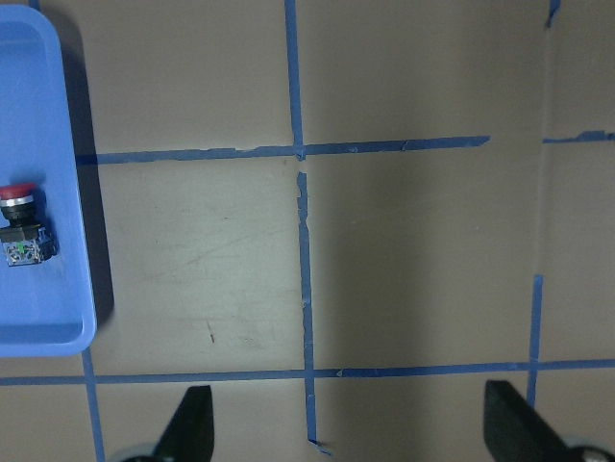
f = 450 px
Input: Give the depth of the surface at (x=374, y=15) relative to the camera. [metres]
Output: About 0.407 metres.
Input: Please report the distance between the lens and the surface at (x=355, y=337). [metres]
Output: Roughly 0.502 metres from the viewpoint.
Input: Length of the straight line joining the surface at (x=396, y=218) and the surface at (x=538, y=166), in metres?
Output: approx 0.149 metres
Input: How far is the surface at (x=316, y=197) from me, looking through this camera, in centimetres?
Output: That's 45.5 centimetres.
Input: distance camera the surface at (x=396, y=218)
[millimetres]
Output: 463 millimetres or so.
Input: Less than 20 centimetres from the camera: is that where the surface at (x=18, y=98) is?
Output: No.
